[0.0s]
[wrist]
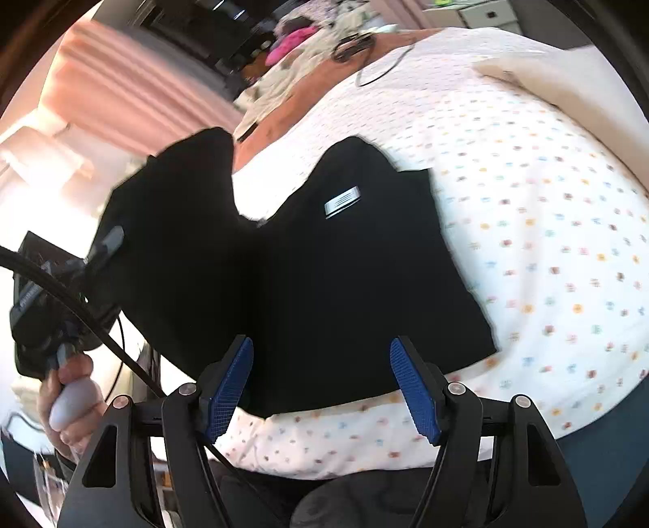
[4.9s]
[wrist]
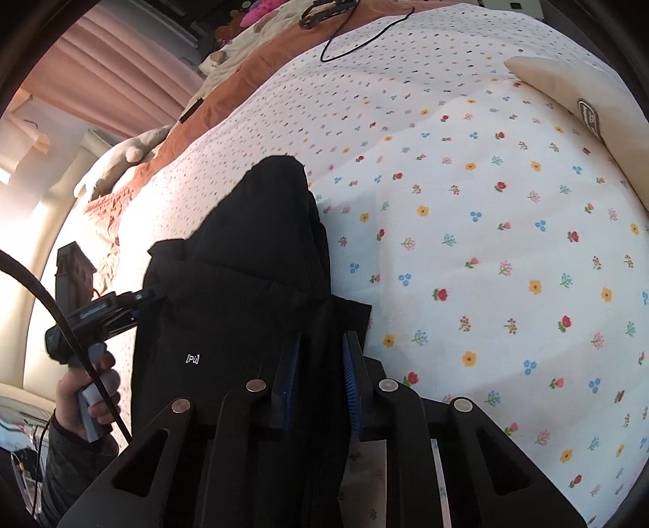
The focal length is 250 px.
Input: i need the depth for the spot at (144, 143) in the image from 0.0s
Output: about 130.1 centimeters
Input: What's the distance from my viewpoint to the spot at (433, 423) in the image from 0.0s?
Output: about 6.3 centimeters
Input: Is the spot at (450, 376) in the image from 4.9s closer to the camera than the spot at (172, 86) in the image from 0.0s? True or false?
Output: true
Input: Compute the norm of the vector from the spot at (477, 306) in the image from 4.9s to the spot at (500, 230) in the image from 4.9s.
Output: about 5.7 centimeters
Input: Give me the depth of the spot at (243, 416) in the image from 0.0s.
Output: about 32.7 centimeters
